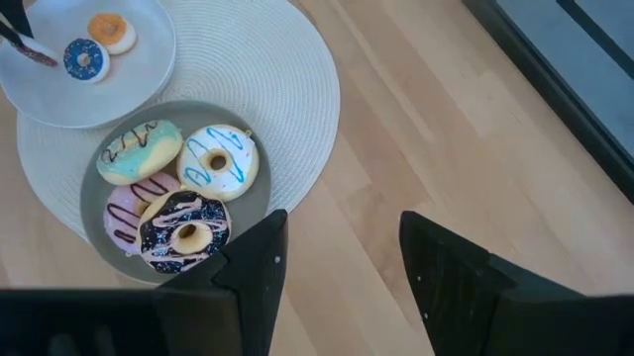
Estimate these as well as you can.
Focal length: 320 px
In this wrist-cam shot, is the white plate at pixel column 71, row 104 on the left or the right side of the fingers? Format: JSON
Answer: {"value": "left"}
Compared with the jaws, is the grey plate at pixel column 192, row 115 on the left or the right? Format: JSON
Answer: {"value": "left"}
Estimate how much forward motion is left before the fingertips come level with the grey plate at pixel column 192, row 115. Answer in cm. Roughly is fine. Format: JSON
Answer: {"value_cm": 27}
